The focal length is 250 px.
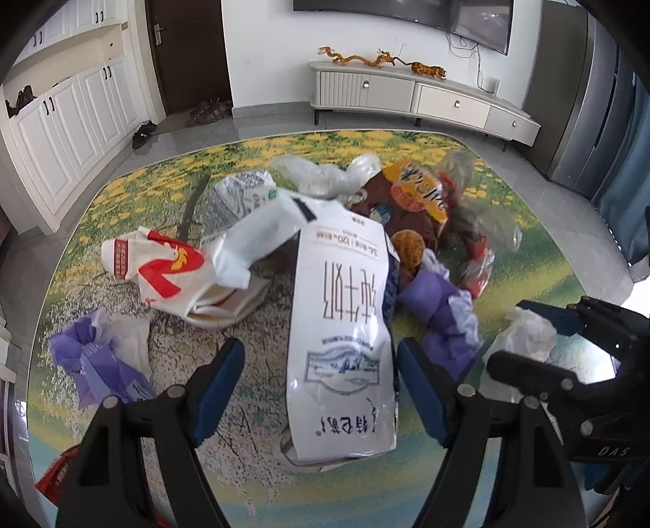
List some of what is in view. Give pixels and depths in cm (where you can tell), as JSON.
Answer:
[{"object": "purple wrapper", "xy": [94, 366]}, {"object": "red packet", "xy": [57, 479]}, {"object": "red-and-white paper bag", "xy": [163, 268], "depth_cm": 14.6}, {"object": "TV cabinet", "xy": [419, 98], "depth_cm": 119.7}, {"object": "white milk-powder bag", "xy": [341, 325], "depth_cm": 10.2}]

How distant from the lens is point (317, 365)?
92 millimetres

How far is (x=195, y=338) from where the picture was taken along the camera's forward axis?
0.456 feet

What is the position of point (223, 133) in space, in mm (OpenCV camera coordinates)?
(-650, -935, 1374)

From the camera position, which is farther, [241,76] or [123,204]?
[241,76]

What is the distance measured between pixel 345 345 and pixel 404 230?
0.288 feet

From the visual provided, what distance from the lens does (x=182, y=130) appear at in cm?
152.4

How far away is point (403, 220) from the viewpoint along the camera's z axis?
152 mm

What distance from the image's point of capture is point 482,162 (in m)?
0.28

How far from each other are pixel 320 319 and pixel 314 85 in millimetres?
1580

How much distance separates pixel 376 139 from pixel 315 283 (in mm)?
276

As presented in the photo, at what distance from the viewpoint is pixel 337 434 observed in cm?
7.9

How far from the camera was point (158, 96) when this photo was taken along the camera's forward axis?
1.62m

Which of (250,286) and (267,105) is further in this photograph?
(267,105)

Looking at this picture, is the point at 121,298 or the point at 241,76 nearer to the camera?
the point at 121,298

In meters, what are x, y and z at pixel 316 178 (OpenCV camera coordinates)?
(-0.004, -0.076, 0.188)

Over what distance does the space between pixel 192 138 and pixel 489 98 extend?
2.11 metres

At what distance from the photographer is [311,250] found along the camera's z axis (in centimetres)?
11.8
